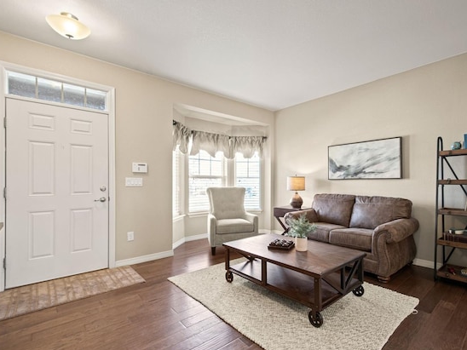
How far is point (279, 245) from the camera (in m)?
2.609
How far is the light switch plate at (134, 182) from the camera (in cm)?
351.4
